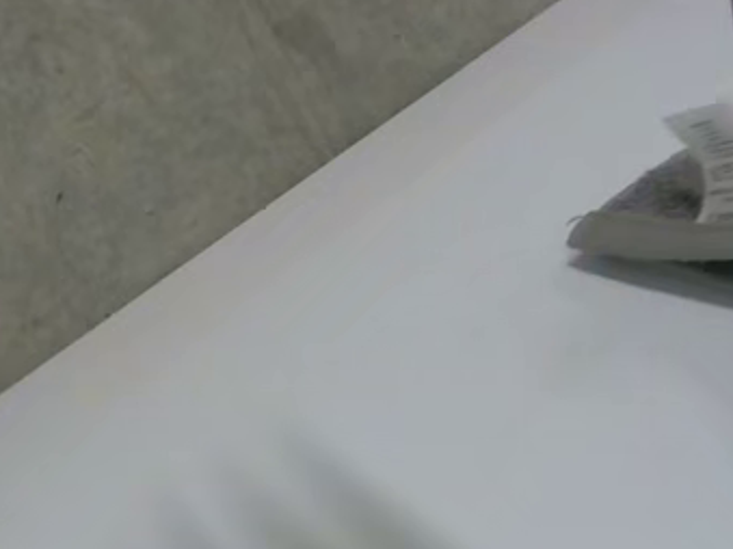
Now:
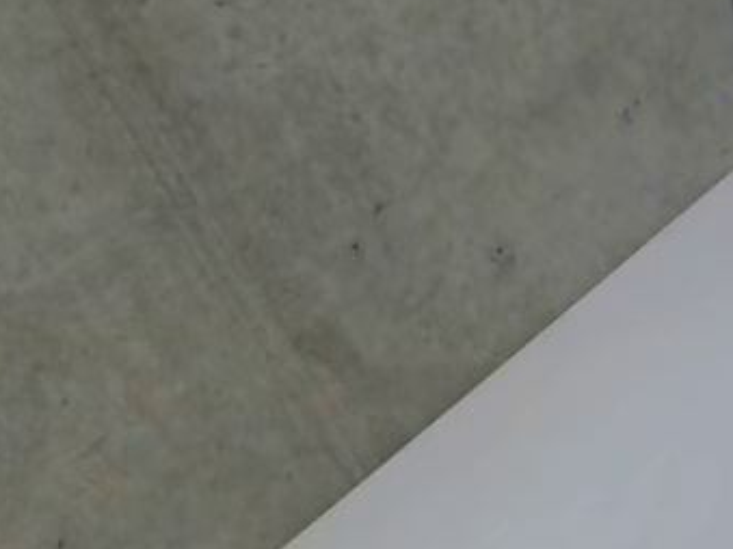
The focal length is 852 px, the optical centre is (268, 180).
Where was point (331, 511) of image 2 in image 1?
[303, 181]
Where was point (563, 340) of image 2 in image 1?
[523, 41]
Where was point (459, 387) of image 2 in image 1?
[424, 83]
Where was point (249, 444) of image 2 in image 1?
[230, 120]
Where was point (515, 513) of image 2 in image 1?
[468, 160]
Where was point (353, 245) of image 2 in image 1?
out of view
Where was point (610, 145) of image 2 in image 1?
out of view
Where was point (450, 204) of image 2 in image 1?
out of view
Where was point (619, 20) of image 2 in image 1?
out of view
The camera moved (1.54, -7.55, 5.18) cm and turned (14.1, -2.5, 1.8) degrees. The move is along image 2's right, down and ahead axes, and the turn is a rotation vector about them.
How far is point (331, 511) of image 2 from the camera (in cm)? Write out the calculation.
Same point in image 1: (303, 181)
Lens distortion: small
Without the rotation = (303, 181) rotated by (-14.1, 2.5, -1.8) degrees = (346, 394)
Shift in y = 394 - 511 = -117 px
Pixels from centre = 394 - 180 = 214 px
Depth = (focal length * move down - pixels from centre * move ahead) / shift = (852 * (-7.55) - 214 * 5.18) / (-117) = (-6432.6 - 1108.52) / (-117) = -7541.12 / (-117) = 64.5 cm
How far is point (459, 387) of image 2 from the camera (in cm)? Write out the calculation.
Same point in image 1: (424, 83)
Lens distortion: small
Without the rotation = (424, 83) rotated by (-14.1, 2.5, -1.8) degrees = (463, 288)
Shift in y = 288 - 387 = -99 px
Pixels from centre = 288 - 180 = 108 px
Depth = (focal length * move down - pixels from centre * move ahead) / shift = (852 * (-7.55) - 108 * 5.18) / (-99) = (-6432.6 - 559.44) / (-99) = -6992.04 / (-99) = 70.6 cm
